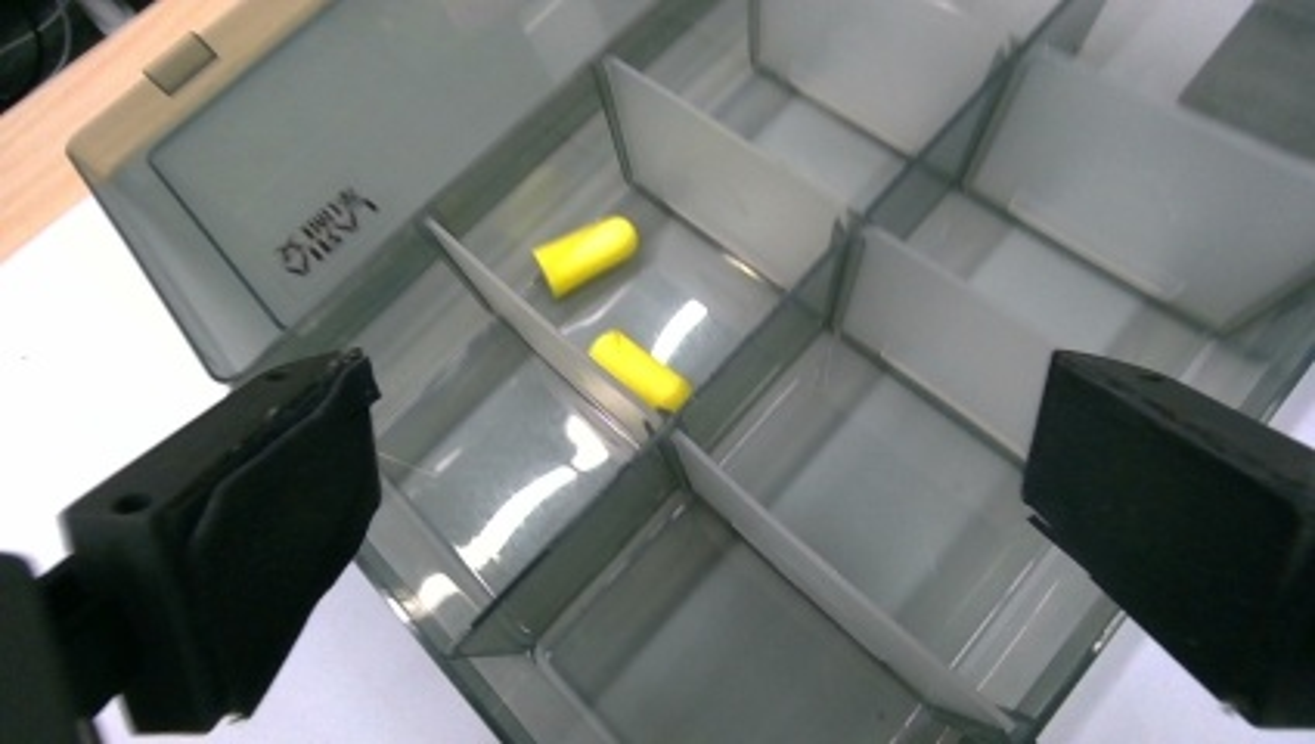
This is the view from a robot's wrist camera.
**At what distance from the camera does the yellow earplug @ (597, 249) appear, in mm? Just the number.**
156

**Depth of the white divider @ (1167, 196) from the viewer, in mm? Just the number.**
124

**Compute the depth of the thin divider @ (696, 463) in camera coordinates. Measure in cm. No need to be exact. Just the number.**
11

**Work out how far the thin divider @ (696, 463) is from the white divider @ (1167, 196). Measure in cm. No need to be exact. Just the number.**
10

